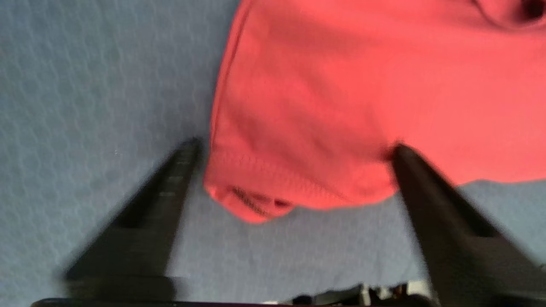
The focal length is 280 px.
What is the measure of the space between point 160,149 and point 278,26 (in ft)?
0.251

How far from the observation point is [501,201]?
0.211 metres

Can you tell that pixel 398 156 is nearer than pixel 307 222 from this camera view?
Yes

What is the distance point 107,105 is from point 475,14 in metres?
0.188

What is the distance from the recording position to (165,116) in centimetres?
12.5

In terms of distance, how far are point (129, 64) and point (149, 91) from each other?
0.044 feet

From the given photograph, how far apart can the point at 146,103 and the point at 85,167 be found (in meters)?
0.040

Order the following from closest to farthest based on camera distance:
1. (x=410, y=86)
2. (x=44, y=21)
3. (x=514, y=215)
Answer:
(x=44, y=21), (x=410, y=86), (x=514, y=215)

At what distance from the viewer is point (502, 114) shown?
0.176m

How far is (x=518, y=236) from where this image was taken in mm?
229

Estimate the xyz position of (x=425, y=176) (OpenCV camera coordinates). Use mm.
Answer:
(54, 7, 98)

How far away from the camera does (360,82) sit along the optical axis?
13.8 cm

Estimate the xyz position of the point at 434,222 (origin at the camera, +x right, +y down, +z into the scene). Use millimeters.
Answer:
(50, 20, 85)

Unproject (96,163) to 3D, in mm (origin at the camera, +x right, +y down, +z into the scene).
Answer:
(-78, 2, 123)

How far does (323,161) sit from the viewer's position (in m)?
0.143

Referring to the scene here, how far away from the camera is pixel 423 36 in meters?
0.141

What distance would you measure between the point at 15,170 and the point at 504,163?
0.902ft

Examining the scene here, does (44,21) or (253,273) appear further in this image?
(253,273)

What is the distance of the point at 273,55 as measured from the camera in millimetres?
125

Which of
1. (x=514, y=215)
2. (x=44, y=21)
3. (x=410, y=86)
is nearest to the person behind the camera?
(x=44, y=21)

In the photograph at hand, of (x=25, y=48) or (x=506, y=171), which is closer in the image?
(x=25, y=48)

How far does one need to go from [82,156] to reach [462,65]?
0.202 metres

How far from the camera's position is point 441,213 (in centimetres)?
8.2
